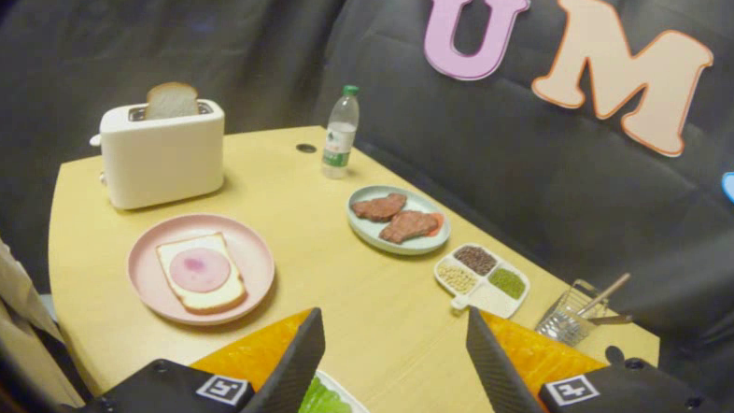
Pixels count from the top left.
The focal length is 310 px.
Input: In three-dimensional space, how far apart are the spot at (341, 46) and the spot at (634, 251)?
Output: 1067 mm
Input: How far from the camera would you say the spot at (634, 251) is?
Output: 443 mm
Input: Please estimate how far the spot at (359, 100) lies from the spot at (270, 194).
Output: 505 mm
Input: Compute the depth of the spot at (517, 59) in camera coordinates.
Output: 533 mm
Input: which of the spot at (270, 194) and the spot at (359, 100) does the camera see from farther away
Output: The spot at (359, 100)
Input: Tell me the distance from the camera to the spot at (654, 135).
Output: 364 mm
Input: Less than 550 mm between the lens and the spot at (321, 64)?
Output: No
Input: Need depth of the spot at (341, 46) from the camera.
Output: 891 mm
